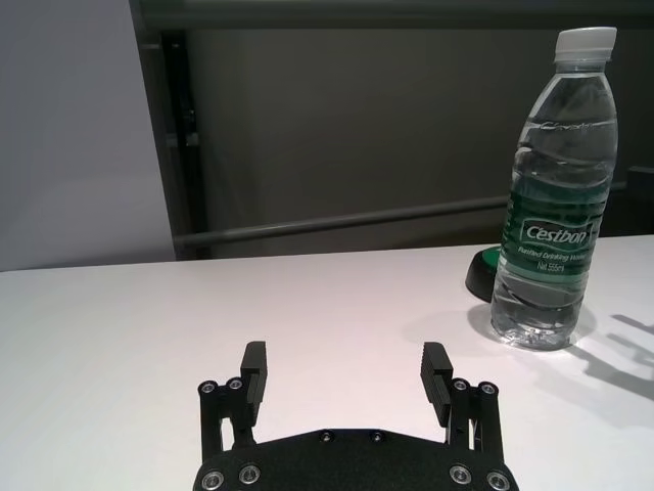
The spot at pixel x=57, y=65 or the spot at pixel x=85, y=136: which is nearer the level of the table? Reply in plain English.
Of the spot at pixel x=57, y=65 and the spot at pixel x=85, y=136, the spot at pixel x=85, y=136 is lower.
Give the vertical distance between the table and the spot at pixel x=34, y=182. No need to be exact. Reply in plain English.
Measured up from the table, the spot at pixel x=34, y=182 is at 10 cm.
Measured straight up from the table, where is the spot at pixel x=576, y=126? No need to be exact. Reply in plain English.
The spot at pixel x=576, y=126 is 17 cm above the table.
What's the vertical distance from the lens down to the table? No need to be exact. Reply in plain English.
The camera is 20 cm above the table.
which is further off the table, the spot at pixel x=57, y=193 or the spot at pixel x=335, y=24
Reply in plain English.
The one that's higher is the spot at pixel x=335, y=24.
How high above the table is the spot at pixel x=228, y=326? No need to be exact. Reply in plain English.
Measured up from the table, the spot at pixel x=228, y=326 is at 0 cm.
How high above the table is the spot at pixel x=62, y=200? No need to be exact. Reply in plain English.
Relative to the table, the height of the spot at pixel x=62, y=200 is 8 cm.
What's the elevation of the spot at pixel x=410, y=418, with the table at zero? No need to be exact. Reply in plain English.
Relative to the table, the height of the spot at pixel x=410, y=418 is 0 cm.
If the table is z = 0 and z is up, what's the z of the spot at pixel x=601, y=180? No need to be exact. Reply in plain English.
Relative to the table, the height of the spot at pixel x=601, y=180 is 14 cm.
